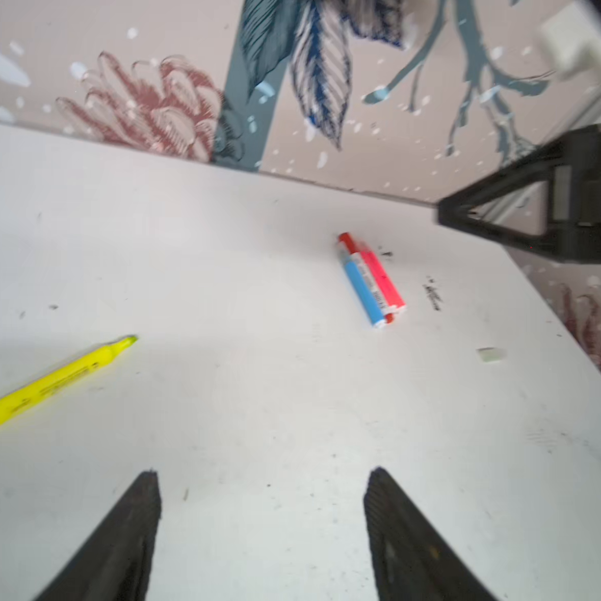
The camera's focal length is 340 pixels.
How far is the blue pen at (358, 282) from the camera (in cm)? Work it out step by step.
Physical span: about 13.2 cm
Opposite edges: (339, 245), (381, 326)
Apparent span = sqrt((381 - 339)^2 + (326 - 245)^2) = 91 px
Distance = focal length * physical span / apparent span = 340 * 13.2 / 91 = 49.3 cm
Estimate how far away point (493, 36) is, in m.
0.53
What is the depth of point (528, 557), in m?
0.33
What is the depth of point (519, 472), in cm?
38.0
